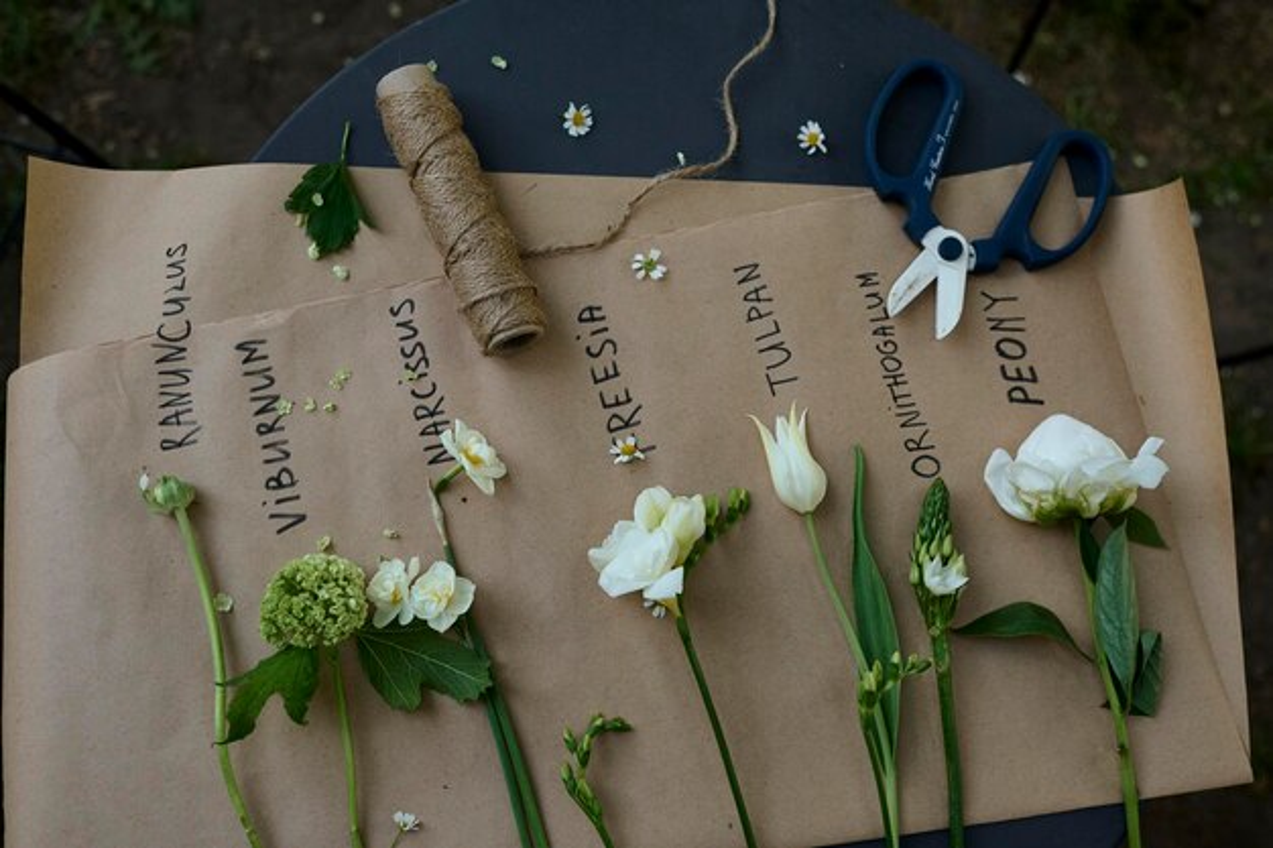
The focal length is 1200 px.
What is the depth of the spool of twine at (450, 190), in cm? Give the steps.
Opposite edges: (399, 68), (517, 344)
True size across the line of sight: about 19.4 cm
Size in the image = sqrt((517 - 399)^2 + (344 - 68)^2) = 300 px
Distance from the camera = focal length * true size / size in the image = 1200 * 19.4 / 300 = 77.6 cm
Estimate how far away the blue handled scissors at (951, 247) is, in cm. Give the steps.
Opposite edges: (935, 60), (937, 339)
True size across the line of sight: about 18.9 cm
Size in the image = sqrt((937 - 935)^2 + (339 - 60)^2) = 279 px
Distance from the camera = focal length * true size / size in the image = 1200 * 18.9 / 279 = 81.3 cm
